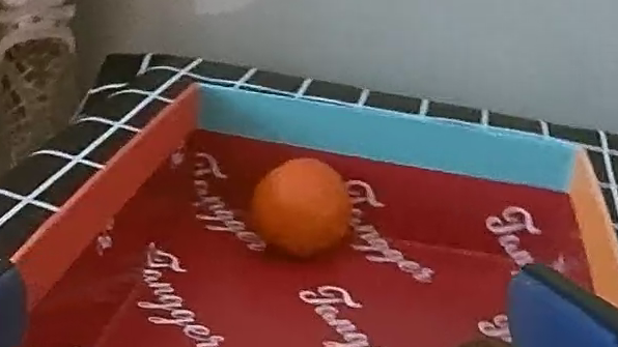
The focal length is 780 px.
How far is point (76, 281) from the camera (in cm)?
23.3
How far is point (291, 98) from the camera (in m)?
0.32
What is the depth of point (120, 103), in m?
0.45
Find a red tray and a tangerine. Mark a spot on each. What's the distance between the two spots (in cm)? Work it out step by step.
Red tray: at (381, 147), depth: about 31.8 cm
Tangerine: at (302, 206), depth: about 29.6 cm
Gap in the image plane: about 3.9 cm
Depth gap = 31.8 - 29.6 = 2.2 cm
Total distance = sqrt(gap in the image plane^2 + depth gap^2) = sqrt(3.9^2 + 2.2^2) = 4.5 cm
